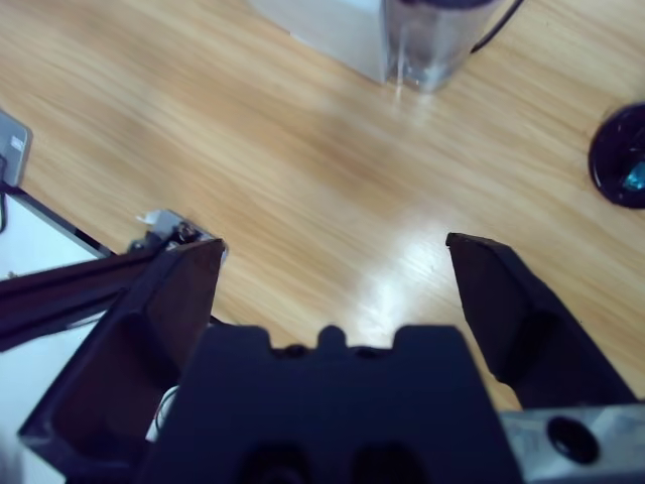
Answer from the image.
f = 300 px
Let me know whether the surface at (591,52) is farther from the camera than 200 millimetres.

yes

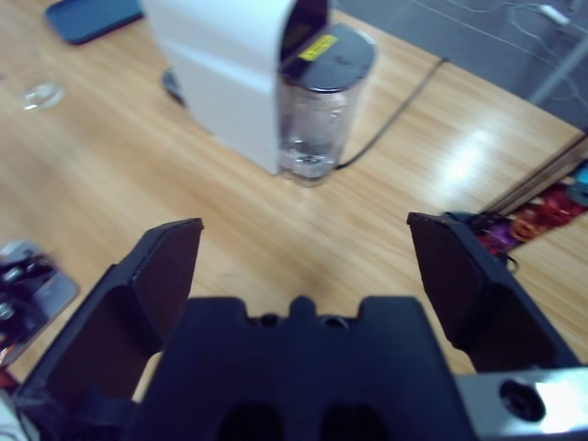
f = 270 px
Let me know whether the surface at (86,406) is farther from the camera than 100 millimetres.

no

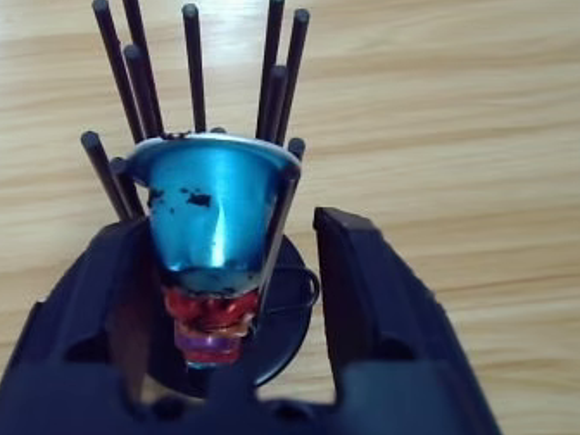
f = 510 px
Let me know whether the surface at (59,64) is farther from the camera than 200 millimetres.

yes

